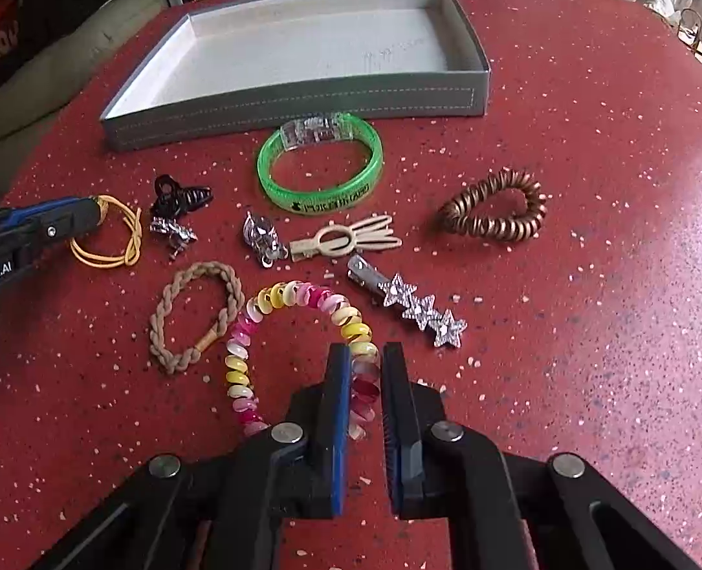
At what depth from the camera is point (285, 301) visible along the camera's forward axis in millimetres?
148

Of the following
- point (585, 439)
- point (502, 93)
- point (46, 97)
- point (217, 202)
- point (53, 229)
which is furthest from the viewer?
point (46, 97)

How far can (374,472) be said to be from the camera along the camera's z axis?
0.486 feet

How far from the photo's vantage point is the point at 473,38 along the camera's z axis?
24.3 cm

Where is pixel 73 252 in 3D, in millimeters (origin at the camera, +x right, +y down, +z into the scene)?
(-183, -18, 216)

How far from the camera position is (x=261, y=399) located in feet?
0.555

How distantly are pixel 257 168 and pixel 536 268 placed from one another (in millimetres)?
163

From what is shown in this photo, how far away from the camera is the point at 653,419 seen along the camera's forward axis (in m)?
0.137

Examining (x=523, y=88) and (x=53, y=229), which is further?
(x=523, y=88)

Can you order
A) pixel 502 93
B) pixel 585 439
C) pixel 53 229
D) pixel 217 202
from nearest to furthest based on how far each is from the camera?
pixel 585 439 < pixel 53 229 < pixel 217 202 < pixel 502 93

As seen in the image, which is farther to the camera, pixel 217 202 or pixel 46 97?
pixel 46 97

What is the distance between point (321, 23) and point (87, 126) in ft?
0.871

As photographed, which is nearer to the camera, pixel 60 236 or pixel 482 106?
pixel 60 236

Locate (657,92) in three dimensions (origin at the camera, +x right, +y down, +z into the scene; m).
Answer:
(0.278, -0.169, 0.249)

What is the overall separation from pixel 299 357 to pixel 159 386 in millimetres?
73

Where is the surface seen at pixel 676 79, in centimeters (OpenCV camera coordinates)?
(33.0, -20.1, 26.0)

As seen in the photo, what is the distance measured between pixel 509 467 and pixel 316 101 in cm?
23.8

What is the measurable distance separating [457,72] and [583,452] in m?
0.220

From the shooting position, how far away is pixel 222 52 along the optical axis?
339 mm

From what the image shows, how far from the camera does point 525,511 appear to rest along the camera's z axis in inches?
2.39

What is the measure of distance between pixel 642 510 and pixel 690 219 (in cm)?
18.0

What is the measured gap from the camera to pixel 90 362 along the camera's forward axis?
7.35 inches

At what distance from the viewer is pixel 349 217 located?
213 mm
